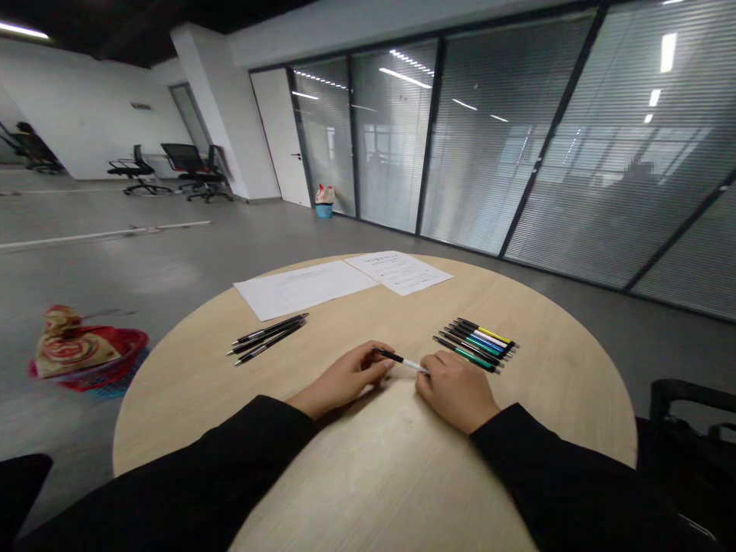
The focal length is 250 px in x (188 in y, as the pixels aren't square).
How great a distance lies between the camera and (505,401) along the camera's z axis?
341mm

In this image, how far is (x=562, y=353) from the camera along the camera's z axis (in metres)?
0.420

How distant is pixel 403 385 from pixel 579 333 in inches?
16.58

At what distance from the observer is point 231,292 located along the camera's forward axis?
65.7cm

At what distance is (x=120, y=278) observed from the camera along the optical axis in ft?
7.712

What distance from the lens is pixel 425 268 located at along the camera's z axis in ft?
2.514

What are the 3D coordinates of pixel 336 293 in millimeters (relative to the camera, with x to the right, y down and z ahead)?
(-71, 59, 636)

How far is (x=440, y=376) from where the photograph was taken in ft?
1.034

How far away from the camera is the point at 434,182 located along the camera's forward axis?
2.703 metres

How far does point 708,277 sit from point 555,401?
2696 millimetres

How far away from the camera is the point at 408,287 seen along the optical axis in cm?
66.4

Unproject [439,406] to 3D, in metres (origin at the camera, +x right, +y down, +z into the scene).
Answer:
(0.094, 0.224, 0.304)

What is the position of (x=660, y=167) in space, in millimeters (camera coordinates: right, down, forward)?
(6644, -3320, 4446)

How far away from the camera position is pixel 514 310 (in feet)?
1.800
